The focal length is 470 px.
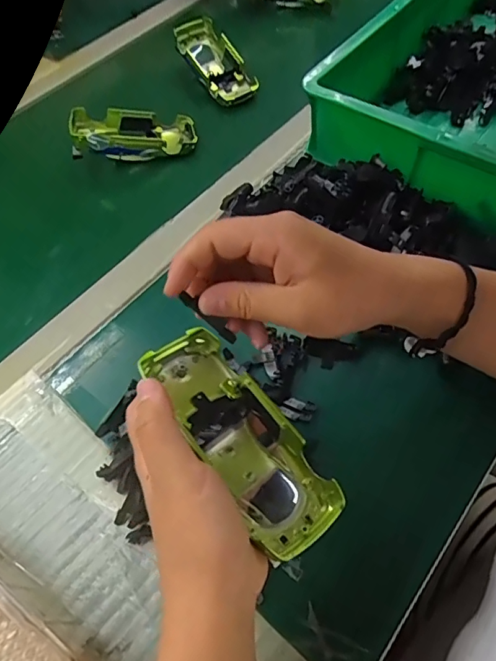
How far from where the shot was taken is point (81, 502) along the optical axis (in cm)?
31.9

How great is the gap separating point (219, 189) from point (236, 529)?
36.2 cm

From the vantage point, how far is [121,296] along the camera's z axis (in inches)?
15.97

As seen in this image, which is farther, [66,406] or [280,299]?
[66,406]

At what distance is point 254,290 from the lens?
24.9 centimetres

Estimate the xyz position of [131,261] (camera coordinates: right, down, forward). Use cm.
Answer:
(-10.5, -6.2, 42.6)

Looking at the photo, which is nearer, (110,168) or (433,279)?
(433,279)

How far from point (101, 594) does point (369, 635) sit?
16.1cm

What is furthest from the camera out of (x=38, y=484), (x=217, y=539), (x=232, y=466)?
(x=38, y=484)

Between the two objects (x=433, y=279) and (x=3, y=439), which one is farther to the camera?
(x=3, y=439)

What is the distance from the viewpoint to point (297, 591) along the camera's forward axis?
28.5 cm

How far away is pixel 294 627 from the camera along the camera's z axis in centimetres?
27.4

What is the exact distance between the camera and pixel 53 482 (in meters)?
0.327

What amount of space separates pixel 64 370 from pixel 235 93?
385 millimetres

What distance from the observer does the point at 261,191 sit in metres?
0.455

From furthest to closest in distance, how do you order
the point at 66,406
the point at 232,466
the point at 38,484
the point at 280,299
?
the point at 66,406, the point at 38,484, the point at 232,466, the point at 280,299

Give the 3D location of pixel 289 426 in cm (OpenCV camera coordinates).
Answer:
(2.3, 5.3, 26.2)

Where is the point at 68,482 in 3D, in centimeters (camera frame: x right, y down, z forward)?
(-12.4, 10.5, 32.6)

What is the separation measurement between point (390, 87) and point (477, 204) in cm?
21.7

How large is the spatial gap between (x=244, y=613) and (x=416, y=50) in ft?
1.891

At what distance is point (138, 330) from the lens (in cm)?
39.1

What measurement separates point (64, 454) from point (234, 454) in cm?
13.7

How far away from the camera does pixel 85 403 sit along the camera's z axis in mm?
362
